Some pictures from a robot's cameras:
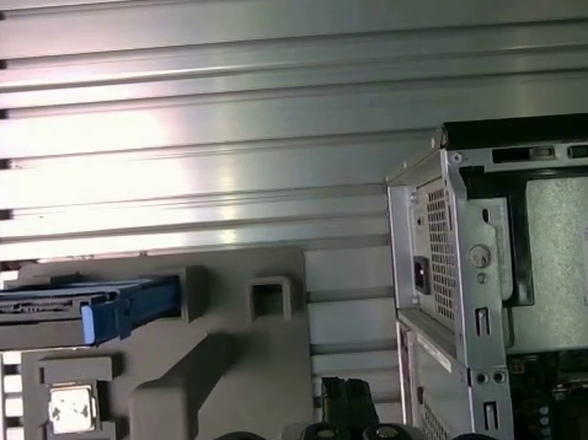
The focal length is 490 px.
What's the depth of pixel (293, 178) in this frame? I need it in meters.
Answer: Approximately 0.375 meters.
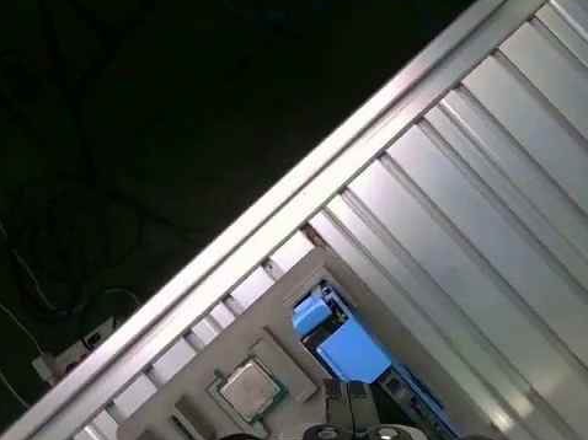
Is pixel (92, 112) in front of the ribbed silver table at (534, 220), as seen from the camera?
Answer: no
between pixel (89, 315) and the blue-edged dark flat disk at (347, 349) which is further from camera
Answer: Pixel (89, 315), by depth.
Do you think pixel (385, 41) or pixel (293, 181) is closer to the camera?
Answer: Closer: pixel (293, 181)
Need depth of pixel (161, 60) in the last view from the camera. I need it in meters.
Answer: Around 1.215 meters.
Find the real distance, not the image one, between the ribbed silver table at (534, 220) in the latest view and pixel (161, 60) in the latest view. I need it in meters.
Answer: Roughly 1.072 meters.
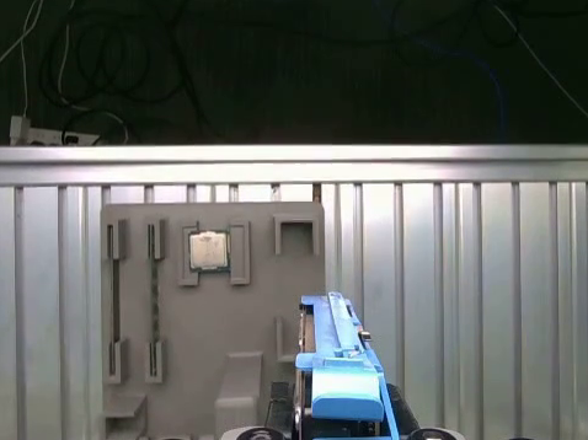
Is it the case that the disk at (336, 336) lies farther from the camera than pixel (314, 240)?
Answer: no
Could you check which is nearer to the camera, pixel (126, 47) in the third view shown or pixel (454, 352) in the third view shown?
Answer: That would be pixel (454, 352) in the third view shown.
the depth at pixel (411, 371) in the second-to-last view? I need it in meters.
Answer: Roughly 0.356 meters from the viewpoint.
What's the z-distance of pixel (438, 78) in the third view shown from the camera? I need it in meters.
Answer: Its depth is about 1.292 meters.
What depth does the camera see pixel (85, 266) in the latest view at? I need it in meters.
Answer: Close to 0.461 meters.
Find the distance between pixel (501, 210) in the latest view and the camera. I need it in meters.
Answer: It's about 0.473 meters away.
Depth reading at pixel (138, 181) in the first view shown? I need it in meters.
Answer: It's 0.380 meters away.
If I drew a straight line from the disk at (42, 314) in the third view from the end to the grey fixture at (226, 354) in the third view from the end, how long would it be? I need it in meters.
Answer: It comes to 0.166 meters.
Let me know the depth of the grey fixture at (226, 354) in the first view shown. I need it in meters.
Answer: Depth: 0.365 meters.
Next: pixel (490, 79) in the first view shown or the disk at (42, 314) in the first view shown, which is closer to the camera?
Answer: The disk at (42, 314) in the first view shown is closer to the camera.
